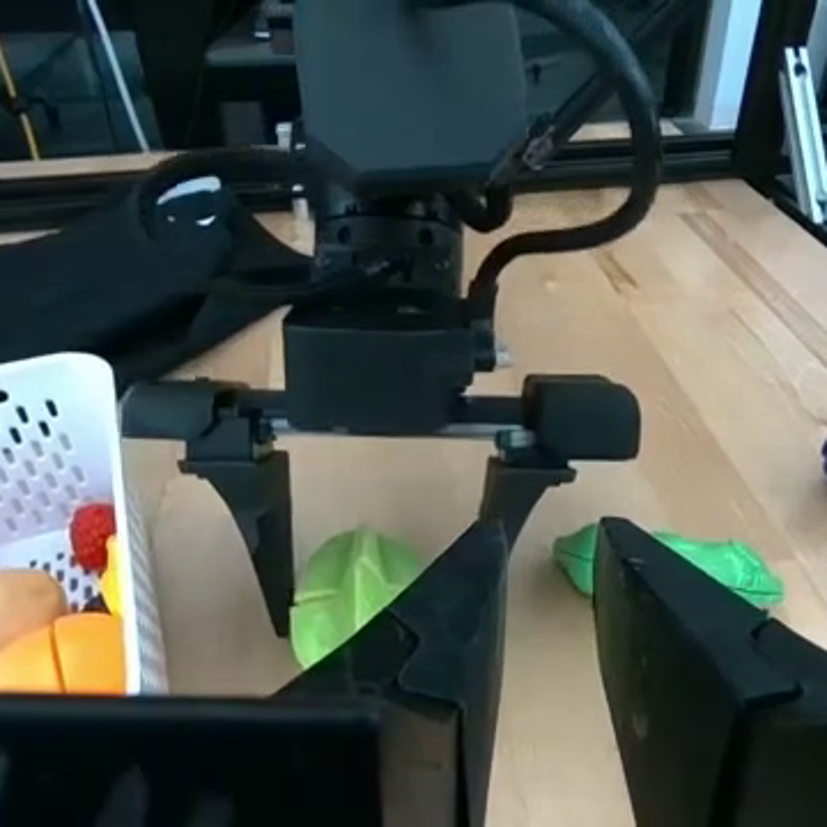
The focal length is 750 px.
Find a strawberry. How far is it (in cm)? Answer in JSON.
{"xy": [90, 529], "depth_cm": 30.9}
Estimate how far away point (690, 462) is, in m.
0.381
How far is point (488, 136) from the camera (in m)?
0.189
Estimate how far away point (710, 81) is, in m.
3.402
